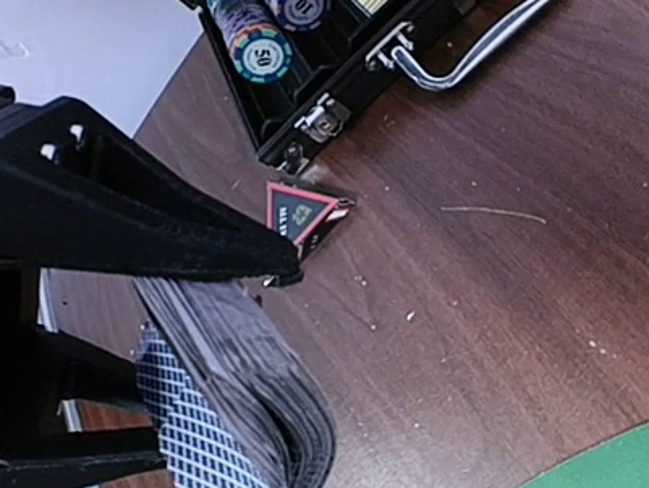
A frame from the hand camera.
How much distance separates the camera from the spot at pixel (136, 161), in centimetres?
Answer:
14.0
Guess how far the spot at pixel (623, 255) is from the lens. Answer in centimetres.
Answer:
20.1
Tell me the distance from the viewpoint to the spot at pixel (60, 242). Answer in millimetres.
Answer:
100
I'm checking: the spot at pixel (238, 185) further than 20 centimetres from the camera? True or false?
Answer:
true
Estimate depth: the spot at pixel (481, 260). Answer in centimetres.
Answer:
24.3
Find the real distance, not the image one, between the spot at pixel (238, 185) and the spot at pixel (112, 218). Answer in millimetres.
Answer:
276
